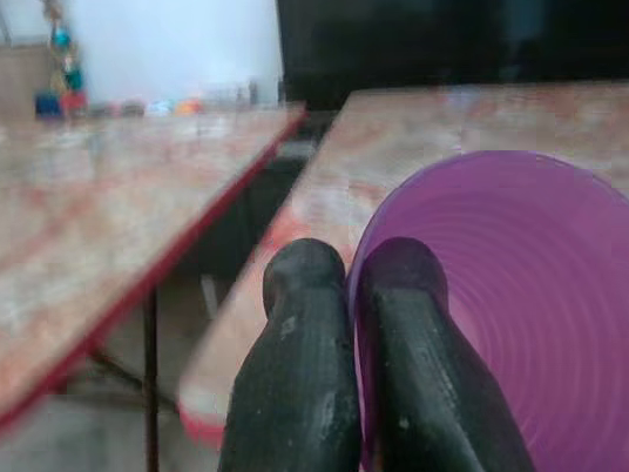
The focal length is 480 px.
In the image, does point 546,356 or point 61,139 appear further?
point 61,139

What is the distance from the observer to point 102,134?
3.055 ft

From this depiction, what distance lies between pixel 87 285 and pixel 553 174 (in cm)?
37.5

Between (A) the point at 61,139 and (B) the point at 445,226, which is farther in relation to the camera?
(A) the point at 61,139

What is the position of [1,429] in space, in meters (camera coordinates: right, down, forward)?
(-0.181, 0.112, 0.270)

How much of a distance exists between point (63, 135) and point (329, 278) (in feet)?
3.370

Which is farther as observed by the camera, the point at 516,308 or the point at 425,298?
the point at 516,308

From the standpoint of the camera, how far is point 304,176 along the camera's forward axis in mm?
548

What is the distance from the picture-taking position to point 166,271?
0.429 metres

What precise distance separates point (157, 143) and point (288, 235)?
1.656 ft

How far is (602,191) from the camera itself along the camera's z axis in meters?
0.100

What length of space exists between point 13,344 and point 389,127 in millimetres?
569

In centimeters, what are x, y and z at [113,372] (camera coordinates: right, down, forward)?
(-32.3, 21.9, 75.0)

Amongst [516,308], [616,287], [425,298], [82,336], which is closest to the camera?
[425,298]

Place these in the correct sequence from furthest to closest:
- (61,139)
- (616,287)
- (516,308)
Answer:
(61,139) → (516,308) → (616,287)

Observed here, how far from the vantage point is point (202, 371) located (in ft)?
0.890

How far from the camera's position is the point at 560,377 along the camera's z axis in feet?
0.401

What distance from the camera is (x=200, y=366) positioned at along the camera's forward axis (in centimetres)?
27.5

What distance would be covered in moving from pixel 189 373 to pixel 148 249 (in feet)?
0.656

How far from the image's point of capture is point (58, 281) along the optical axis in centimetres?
39.7

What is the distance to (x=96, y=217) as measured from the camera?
525mm

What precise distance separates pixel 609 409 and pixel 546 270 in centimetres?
3.6

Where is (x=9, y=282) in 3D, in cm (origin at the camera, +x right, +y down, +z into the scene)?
(-26.2, 4.0, 40.2)
